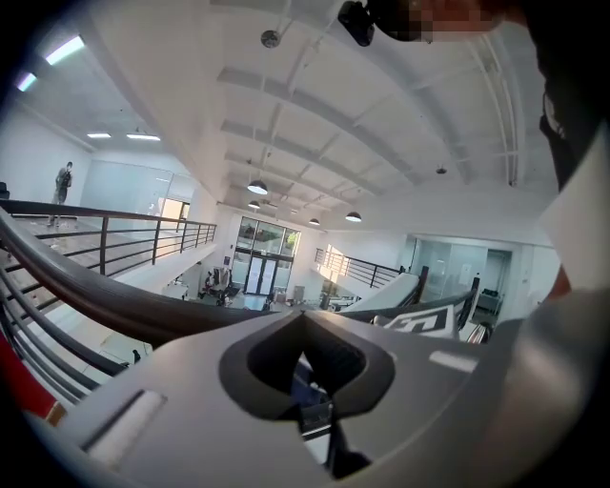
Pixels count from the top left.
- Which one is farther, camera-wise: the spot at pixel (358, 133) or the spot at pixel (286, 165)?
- The spot at pixel (286, 165)
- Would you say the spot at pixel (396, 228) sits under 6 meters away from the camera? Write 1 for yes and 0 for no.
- 1
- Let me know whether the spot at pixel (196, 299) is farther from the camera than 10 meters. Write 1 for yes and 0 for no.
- 0
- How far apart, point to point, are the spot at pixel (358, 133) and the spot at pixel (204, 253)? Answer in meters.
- About 5.97 meters
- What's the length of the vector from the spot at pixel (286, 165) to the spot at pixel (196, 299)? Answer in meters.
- About 7.14 meters
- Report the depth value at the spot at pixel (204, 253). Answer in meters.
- About 4.81 meters
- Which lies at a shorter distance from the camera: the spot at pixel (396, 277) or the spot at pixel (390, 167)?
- The spot at pixel (396, 277)
